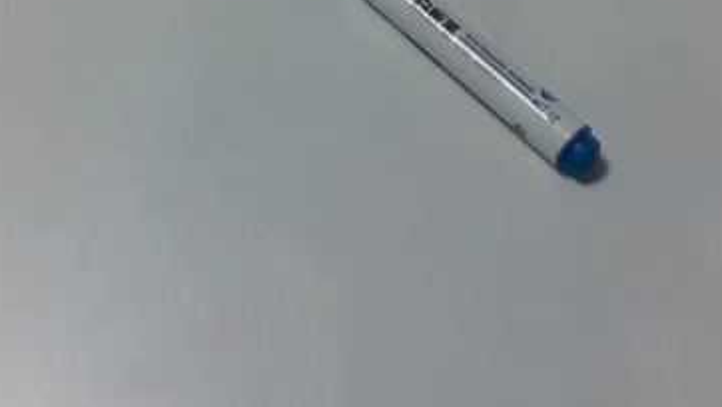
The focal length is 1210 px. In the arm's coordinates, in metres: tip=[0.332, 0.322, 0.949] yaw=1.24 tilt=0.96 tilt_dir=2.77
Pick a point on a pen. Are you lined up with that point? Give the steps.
Pen: at (441, 34)
Going straight down, the gripper lands: below the picture
Error right in the picture: about 0.038 m
Error up in the picture: about 0.170 m
Picture right, in the arm's axes = (cos(yaw), sin(yaw)) = (cos(1.24), sin(1.24)) = (0.325, 0.946)
Picture up, in the arm's axes = (-sin(yaw), cos(yaw)) = (-0.946, 0.325)
Move = error right * picture right + error up * picture up = 0.038 * (0.325, 0.946) + 0.170 * (-0.946, 0.325) = (-0.148, 0.091) m
New position = tip + move = (0.332, 0.322) + (-0.148, 0.091) = (0.184, 0.413) m
Distance to move = sqrt((-0.148)^2 + 0.091^2) = 0.174 m
Lined up (within 0.02 m)? 0.174 >= 0.02, so no
